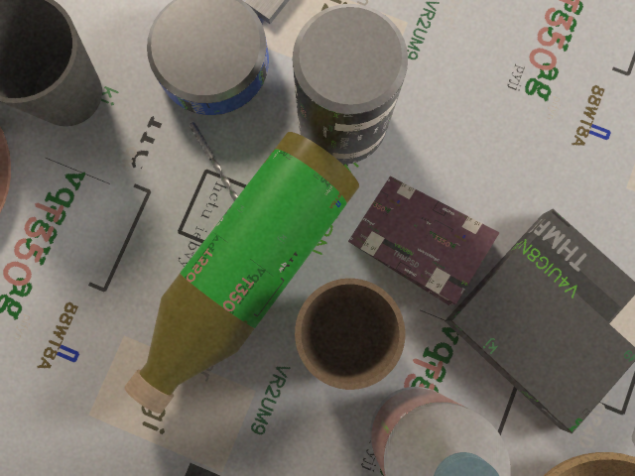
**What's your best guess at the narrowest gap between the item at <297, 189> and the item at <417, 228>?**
2.3 centimeters.

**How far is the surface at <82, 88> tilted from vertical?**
8°.

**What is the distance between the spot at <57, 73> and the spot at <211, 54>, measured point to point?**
12.5 centimeters.

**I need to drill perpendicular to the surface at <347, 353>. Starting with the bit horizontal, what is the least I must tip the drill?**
90°.

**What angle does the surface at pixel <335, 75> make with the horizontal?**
0°.

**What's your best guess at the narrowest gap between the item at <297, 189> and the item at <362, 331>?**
2.1 centimeters.

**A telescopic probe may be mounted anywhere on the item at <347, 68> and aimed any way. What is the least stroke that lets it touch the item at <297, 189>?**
0.6 centimeters.

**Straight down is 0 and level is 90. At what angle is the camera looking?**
8°.

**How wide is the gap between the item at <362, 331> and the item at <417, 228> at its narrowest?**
2.8 centimeters.

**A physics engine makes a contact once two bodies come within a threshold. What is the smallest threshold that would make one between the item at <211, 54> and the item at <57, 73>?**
3.9 centimeters.

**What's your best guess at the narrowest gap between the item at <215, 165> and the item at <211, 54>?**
0.7 centimeters.

